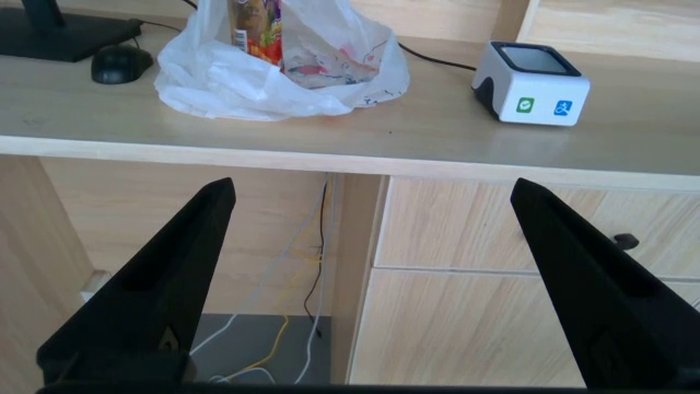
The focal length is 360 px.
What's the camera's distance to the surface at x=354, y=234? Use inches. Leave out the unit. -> 21.5
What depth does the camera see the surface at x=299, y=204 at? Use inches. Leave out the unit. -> 35.1
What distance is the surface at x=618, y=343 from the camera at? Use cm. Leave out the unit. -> 7.6
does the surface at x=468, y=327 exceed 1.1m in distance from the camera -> No.
